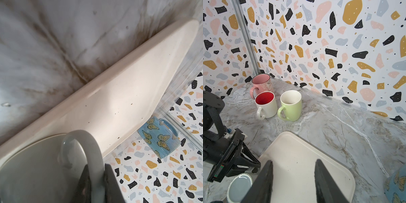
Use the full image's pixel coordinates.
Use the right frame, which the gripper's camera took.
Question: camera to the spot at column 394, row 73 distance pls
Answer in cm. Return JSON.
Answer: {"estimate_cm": 41.9}

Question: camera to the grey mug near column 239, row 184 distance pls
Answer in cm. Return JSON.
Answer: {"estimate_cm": 23.9}

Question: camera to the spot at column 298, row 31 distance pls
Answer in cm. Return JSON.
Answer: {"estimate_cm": 50.9}

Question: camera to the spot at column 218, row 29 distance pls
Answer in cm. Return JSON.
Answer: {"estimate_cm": 54.7}

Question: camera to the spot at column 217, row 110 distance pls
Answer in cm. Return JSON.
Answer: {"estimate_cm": 21.5}

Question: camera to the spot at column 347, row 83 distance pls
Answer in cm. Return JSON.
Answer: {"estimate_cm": 52.7}

